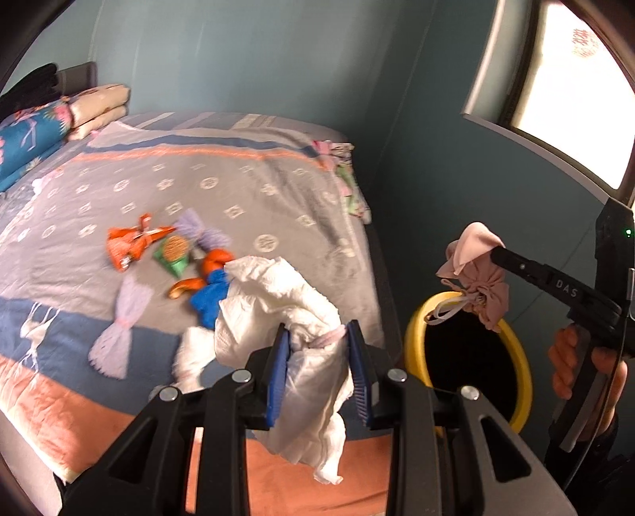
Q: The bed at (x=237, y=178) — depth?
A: Close to 0.582 metres.
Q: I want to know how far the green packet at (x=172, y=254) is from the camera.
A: 0.347 metres, roughly.
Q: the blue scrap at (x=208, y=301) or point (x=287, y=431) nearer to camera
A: It looks like point (x=287, y=431) is nearer.
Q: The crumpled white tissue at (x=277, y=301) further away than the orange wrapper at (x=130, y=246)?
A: No.
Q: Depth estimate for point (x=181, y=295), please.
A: 0.334 metres.
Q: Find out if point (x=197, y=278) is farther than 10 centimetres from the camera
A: Yes.
